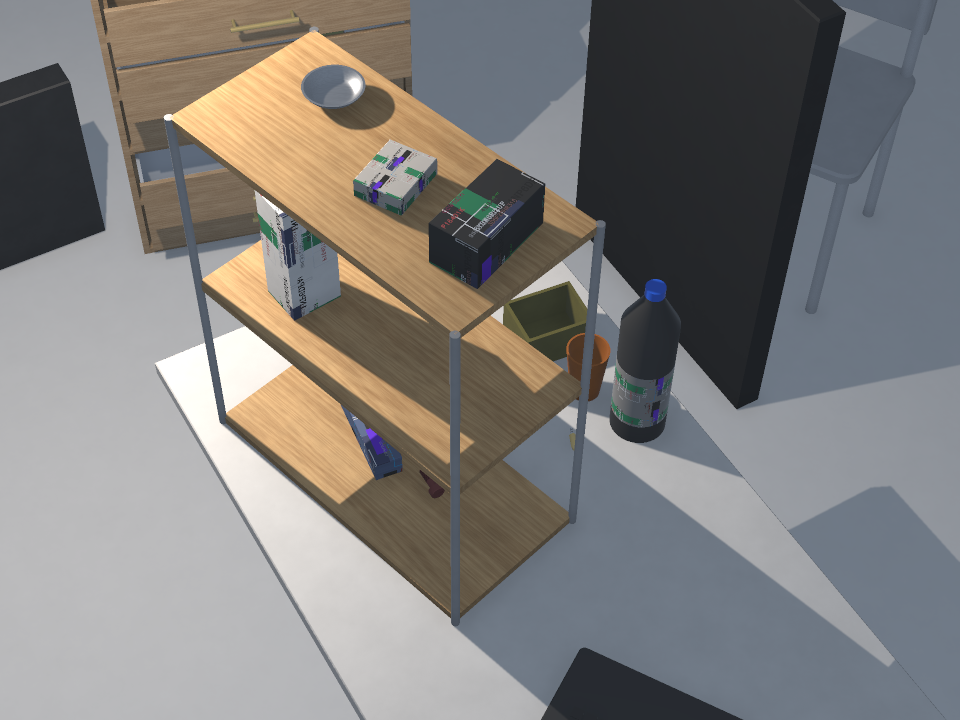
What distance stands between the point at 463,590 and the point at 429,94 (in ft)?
7.703

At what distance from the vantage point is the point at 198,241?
4.041m

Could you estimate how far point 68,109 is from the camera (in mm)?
3767

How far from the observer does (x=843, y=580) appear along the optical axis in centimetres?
345.8

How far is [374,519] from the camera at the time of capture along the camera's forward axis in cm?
241.3

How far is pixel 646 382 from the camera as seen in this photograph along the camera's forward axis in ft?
7.912

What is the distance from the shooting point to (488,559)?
2.371 meters

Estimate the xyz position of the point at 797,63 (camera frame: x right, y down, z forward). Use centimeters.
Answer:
(58.3, -54.5, 299.6)

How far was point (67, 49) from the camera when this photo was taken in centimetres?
453.7

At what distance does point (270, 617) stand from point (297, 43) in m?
1.567

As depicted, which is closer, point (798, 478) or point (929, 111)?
point (798, 478)

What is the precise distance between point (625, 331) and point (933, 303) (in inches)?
72.32

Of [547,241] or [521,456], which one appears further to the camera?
[521,456]

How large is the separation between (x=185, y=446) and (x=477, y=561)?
1457 mm

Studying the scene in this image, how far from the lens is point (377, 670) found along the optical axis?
226.9 centimetres

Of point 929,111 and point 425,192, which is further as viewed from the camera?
point 929,111

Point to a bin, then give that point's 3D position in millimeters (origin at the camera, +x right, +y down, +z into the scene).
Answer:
(547, 318), at (111, -68, 2684)

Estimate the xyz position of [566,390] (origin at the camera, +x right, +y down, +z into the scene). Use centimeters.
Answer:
(11.6, 4.1, 218.0)

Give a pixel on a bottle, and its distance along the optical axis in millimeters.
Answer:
(645, 366), 2384 millimeters
